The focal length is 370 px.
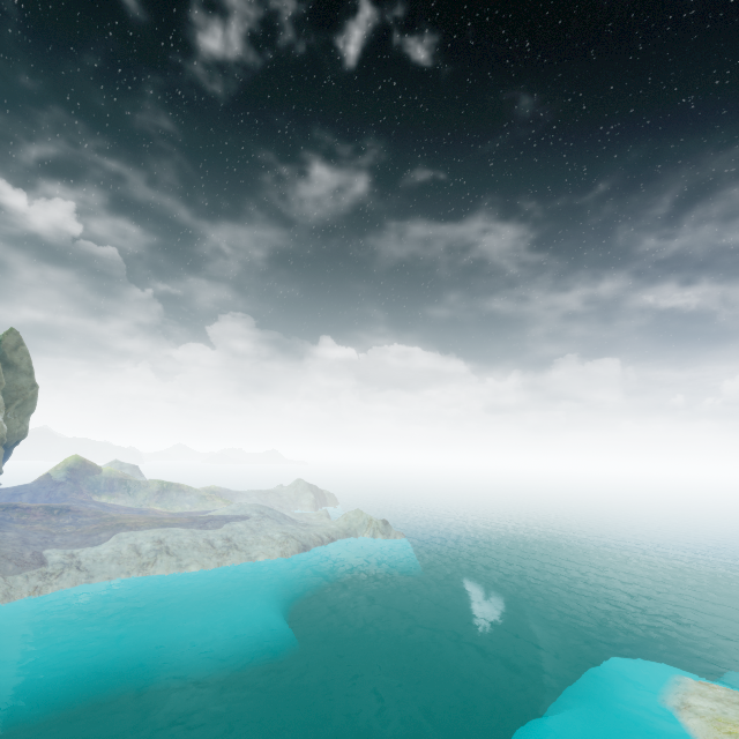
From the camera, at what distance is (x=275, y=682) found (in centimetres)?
2981

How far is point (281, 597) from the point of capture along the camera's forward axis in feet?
130

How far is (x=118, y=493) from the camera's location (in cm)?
6266

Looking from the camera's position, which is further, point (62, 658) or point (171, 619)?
point (171, 619)

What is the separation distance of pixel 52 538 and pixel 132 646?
18626 mm

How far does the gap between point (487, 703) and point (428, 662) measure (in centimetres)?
806

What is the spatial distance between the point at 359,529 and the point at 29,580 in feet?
131

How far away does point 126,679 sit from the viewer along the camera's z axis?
1040 inches

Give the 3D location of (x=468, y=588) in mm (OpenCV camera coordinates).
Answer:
(17801, 39454, 66625)

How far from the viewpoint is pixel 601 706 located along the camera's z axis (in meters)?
21.4

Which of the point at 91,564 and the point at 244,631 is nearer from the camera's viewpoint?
the point at 244,631

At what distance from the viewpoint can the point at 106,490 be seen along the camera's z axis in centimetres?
6231

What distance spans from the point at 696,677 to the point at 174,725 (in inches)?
1365

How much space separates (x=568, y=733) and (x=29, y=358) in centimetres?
7148

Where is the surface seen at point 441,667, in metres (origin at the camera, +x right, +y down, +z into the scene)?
(7.82, 32.36, 40.06)

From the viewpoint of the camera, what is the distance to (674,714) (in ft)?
63.6

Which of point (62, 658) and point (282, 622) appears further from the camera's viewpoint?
point (282, 622)

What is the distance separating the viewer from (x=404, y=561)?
55.9 metres

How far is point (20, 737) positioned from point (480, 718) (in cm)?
3356

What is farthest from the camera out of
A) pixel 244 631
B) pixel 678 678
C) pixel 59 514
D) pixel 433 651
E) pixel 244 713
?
pixel 59 514

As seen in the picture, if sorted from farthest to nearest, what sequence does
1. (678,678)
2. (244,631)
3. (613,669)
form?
1. (244,631)
2. (613,669)
3. (678,678)

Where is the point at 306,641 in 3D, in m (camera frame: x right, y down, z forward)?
(-6.86, 29.64, 40.28)

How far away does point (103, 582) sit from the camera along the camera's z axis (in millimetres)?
34844
